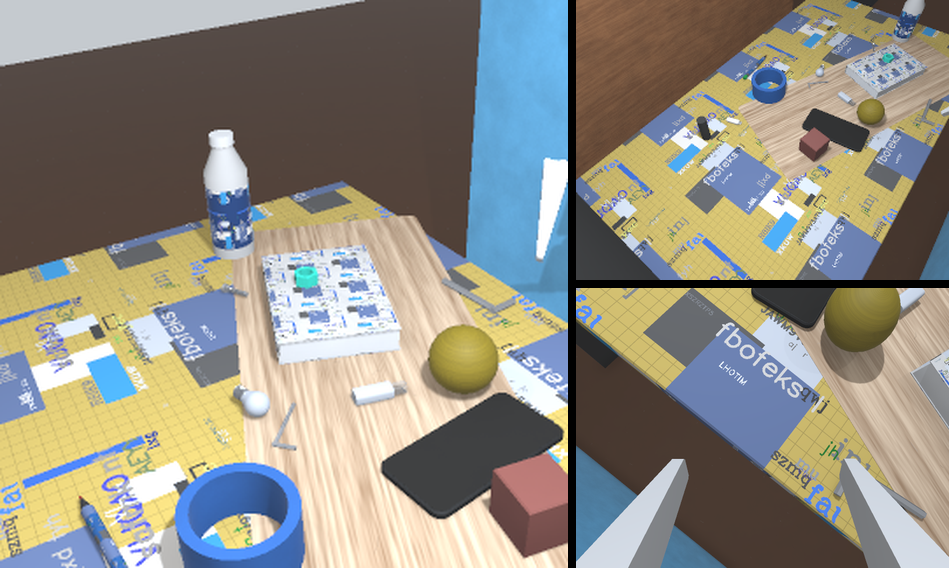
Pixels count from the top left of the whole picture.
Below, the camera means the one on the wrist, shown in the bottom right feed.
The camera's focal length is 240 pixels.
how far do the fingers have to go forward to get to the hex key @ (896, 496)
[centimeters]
The remaining forward travel before the fingers are even with the hex key @ (896, 496) is 3.9 cm.
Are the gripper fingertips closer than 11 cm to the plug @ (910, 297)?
nope
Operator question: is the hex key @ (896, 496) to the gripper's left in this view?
nope
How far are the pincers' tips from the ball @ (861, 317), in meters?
The distance from the fingertips to the ball @ (861, 317) is 0.149 m.
